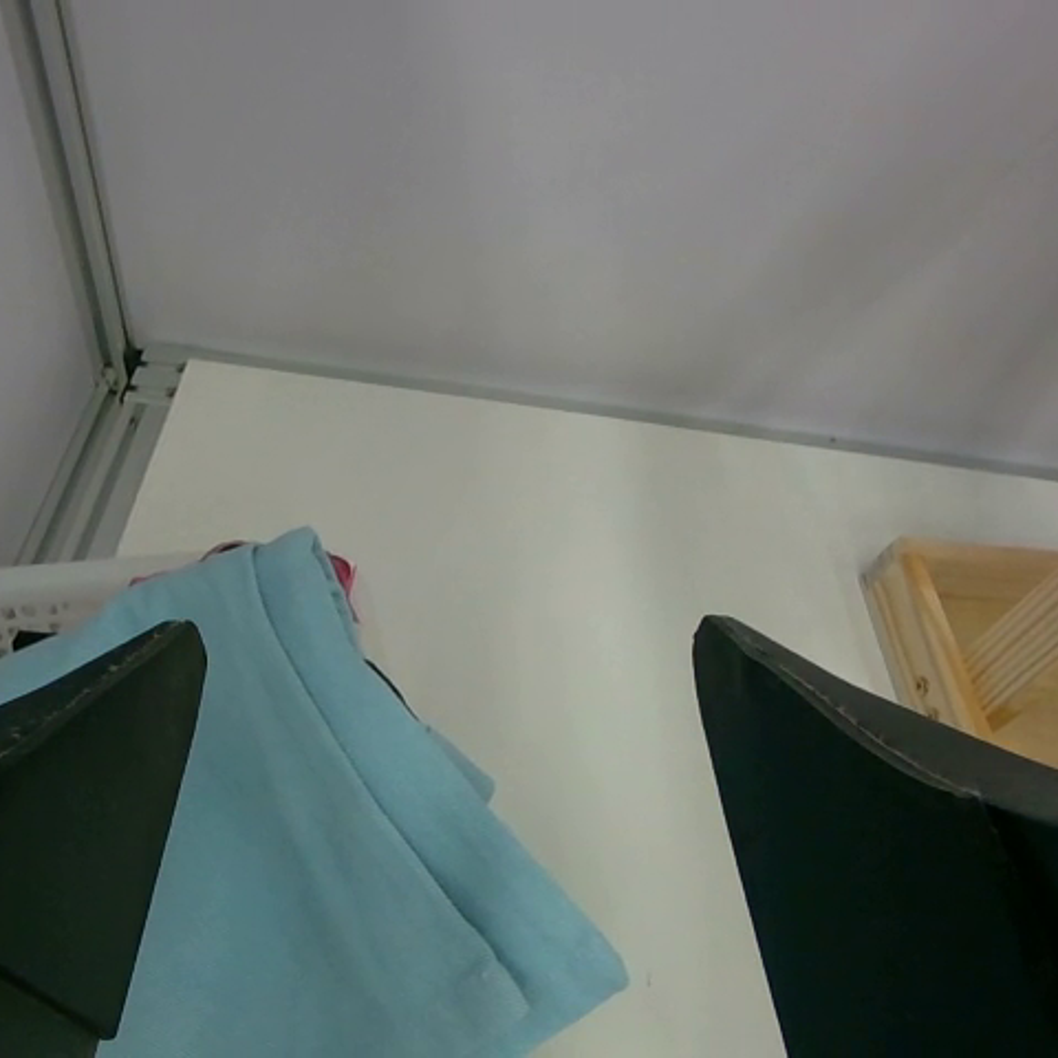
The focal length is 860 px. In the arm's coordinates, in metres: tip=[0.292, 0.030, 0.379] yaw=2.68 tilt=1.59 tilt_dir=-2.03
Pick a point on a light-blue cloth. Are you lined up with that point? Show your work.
Light-blue cloth: at (347, 909)
Spot straight below the gripper: (381, 952)
Offset right in the picture ≈ -0.012 m
Offset up in the picture ≈ 0.014 m
Picture right, in the arm's axes = (cos(yaw), sin(yaw)) = (cos(2.68), sin(2.68)) = (-0.895, 0.445)
Picture up, in the arm's axes = (-sin(yaw), cos(yaw)) = (-0.445, -0.895)
Move = offset right * picture right + offset up * picture up = -0.012 * (-0.895, 0.445) + 0.014 * (-0.445, -0.895) = (0.005, -0.018) m
Goal = tip + move = (0.292, 0.030) + (0.005, -0.018) = (0.297, 0.012) m
Distance to move = sqrt(0.005^2 + (-0.018)^2) = 0.019 m
Lined up (within 0.02 m)? 0.019 < 0.02, so yes
